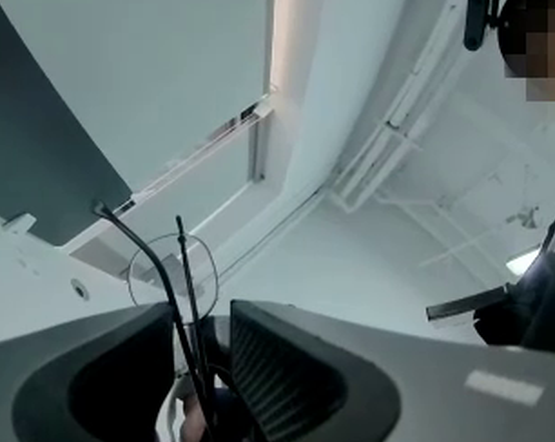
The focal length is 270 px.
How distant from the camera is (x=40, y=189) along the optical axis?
396 millimetres

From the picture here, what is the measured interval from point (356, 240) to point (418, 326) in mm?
1075

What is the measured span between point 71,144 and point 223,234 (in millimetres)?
1425

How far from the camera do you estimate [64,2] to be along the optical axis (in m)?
0.28

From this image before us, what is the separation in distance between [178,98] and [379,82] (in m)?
1.73

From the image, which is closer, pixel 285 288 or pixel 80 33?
pixel 80 33

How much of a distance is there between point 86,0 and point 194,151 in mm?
806

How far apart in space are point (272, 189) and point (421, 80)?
1.26m

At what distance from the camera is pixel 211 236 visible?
1774 millimetres

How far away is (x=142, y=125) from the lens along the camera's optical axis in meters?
0.66

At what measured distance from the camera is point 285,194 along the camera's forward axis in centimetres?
199.2

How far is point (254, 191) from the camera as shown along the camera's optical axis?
1.90 metres

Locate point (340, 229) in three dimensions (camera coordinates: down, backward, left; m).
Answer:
(0.091, -2.929, -0.653)

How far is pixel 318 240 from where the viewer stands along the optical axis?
285.6cm

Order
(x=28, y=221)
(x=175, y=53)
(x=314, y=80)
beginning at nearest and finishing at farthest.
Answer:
(x=28, y=221) < (x=175, y=53) < (x=314, y=80)

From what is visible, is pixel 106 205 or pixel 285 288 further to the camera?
pixel 285 288

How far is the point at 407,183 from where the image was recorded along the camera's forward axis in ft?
9.21

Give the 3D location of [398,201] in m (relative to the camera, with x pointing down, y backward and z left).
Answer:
(-0.180, -2.998, -1.322)

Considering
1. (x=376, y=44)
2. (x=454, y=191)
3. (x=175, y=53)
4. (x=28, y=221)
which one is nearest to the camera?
(x=28, y=221)

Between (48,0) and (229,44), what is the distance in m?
0.53

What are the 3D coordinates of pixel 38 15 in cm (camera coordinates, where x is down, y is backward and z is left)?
(-34.4, -26.4, 39.1)

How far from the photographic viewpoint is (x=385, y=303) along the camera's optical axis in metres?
2.73

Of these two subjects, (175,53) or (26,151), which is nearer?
(26,151)
